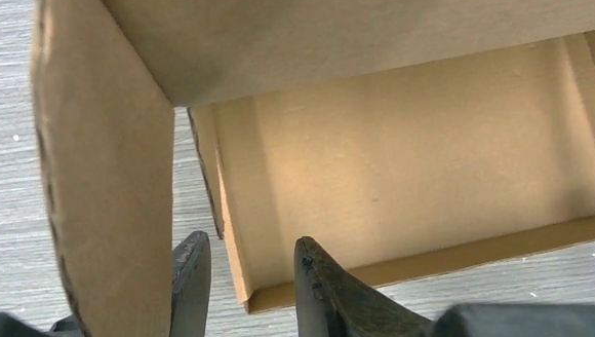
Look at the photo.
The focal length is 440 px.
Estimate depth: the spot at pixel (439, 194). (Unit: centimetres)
28.3

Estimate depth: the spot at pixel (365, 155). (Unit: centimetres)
28.4

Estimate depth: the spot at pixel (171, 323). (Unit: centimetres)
8.1

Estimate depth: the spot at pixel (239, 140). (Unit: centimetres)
27.8

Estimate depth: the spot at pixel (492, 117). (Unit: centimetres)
29.7

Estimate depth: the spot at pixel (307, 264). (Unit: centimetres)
11.6

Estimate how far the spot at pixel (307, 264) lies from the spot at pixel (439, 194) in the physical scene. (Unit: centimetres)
18.8

